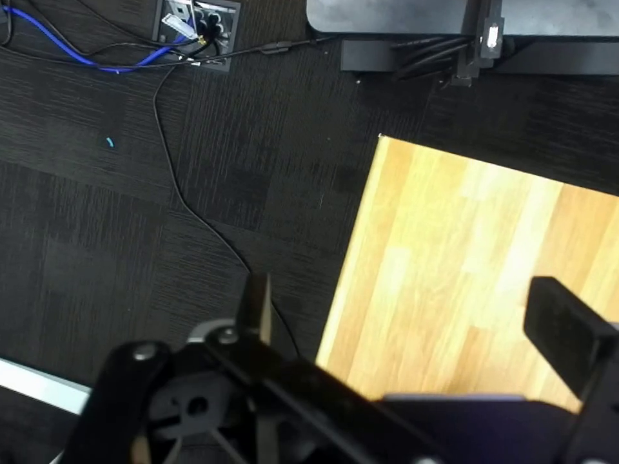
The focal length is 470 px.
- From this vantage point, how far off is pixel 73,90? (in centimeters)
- The camera is 138 cm from pixel 73,90.
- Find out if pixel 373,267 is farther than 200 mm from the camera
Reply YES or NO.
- YES
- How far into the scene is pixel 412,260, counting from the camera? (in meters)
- Roughly 0.51 m from the viewpoint.
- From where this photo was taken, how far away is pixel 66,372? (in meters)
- 1.54 m or so.
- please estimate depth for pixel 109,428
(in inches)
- Depth: 3 in.
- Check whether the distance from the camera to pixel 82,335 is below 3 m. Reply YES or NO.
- YES
